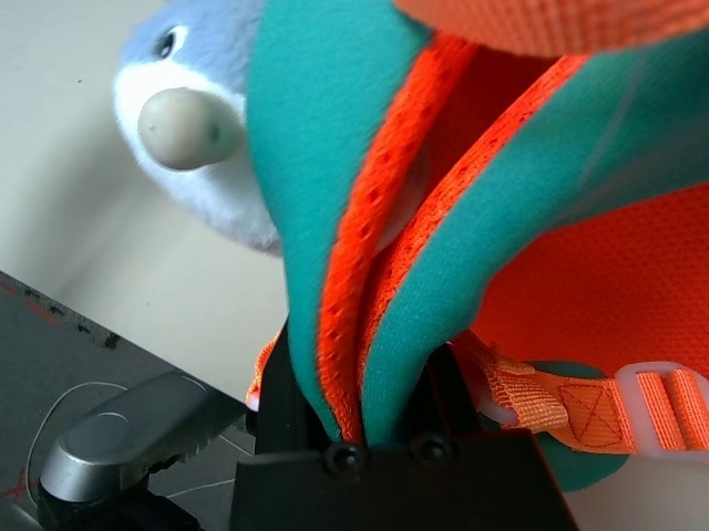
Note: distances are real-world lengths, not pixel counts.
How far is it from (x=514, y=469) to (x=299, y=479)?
3.4 cm

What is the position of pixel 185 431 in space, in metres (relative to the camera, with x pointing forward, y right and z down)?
(0.310, -0.115, 0.118)

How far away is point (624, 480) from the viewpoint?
10.12 inches

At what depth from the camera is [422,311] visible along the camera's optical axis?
6.4 cm

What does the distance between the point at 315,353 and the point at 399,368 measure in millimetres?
14

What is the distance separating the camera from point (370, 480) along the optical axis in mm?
68

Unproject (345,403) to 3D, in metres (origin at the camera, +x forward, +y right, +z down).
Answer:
(0.078, 0.000, 0.024)

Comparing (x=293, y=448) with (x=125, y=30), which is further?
(x=125, y=30)

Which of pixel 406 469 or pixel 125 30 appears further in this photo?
pixel 125 30

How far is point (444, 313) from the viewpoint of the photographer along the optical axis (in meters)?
0.064

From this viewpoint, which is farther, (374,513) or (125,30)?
(125,30)

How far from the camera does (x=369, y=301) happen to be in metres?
0.069

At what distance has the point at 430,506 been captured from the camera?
0.209 feet

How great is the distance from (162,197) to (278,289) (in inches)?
4.78

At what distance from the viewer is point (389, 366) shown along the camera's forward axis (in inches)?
2.81

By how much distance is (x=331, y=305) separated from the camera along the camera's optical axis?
0.068m

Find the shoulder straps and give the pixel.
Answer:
(332, 221)

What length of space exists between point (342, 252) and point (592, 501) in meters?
0.281
